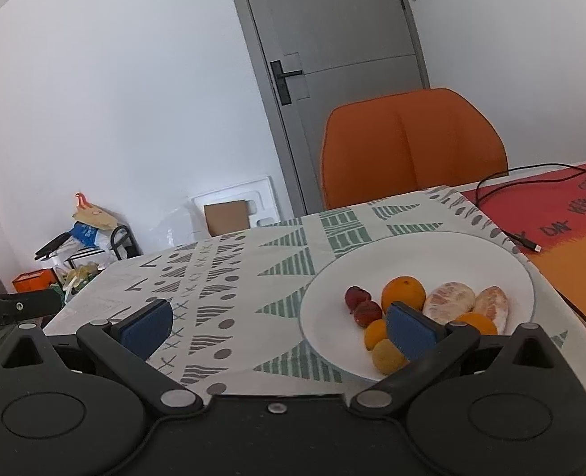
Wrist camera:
what's the real distance point column 341, row 158 to point column 541, row 267
Answer in a sentence. I'd say 0.54 m.
Relative to the camera, is point column 219, row 141 nearer than the plate near column 425, row 249? Return a boolean. false
Give me the range from the camera to the fruit near column 402, row 292. Tell me briefly. Close to 0.28 m.
Is it point column 117, row 212 or point column 541, row 267 that's farther from the camera? Answer in a sentence. That's point column 117, row 212.
Between point column 341, row 158 and point column 369, row 240, which is at greater depth? Answer in a sentence. My answer is point column 341, row 158.
What depth does the camera see point column 87, row 163 at? Tell me briefly. About 1.75 m from the camera.
Given 0.1 m, is point column 349, row 429 nearer the camera than that? Return a boolean. true
